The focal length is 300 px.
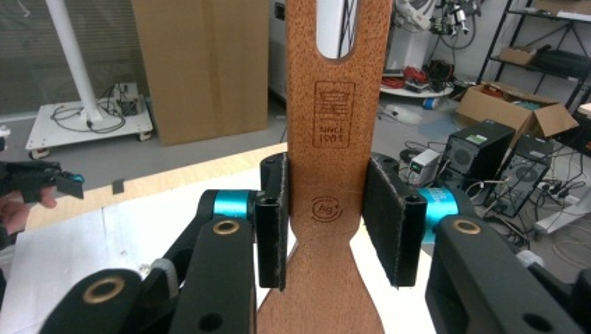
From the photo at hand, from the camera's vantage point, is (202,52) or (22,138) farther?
(22,138)

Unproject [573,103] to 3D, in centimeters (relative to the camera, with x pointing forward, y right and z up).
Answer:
(231.2, 213.7, 48.4)

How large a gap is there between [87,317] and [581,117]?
3125 mm

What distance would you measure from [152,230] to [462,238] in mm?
543

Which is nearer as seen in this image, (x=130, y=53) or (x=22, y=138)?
(x=22, y=138)

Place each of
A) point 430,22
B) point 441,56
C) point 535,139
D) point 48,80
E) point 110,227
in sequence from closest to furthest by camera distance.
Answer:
point 110,227 → point 535,139 → point 48,80 → point 430,22 → point 441,56

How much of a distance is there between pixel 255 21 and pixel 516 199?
1.73 m

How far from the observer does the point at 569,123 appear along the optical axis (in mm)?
2201

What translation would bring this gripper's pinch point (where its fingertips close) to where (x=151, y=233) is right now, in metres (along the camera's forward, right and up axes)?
(0.400, -0.253, -0.107)

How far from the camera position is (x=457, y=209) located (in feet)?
0.25

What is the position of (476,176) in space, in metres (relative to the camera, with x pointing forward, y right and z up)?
(1.583, 0.950, -0.050)

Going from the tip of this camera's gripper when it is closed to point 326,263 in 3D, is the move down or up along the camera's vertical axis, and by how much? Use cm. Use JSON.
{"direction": "down", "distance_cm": 2.7}

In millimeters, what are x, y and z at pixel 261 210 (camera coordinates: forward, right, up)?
(72, -8, -11)

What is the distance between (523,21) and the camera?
8.721ft

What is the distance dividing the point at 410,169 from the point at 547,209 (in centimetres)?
75.3

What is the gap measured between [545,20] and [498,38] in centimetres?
33.9

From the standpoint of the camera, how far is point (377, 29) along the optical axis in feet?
0.25

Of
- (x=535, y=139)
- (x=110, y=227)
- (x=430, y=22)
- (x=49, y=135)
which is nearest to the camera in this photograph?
(x=110, y=227)

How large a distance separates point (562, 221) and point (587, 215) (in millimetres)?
251

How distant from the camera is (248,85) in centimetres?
200.1

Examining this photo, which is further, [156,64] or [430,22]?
[430,22]

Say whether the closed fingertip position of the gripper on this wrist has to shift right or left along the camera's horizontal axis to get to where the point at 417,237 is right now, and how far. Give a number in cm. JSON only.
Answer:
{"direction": "right", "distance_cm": 2.0}

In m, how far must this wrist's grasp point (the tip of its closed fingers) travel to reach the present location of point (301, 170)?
0.02

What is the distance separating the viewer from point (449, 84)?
300.7 centimetres

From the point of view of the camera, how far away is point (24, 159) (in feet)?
5.79

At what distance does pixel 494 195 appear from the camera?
5.094ft

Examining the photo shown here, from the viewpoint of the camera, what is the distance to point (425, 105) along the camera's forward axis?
2831 mm
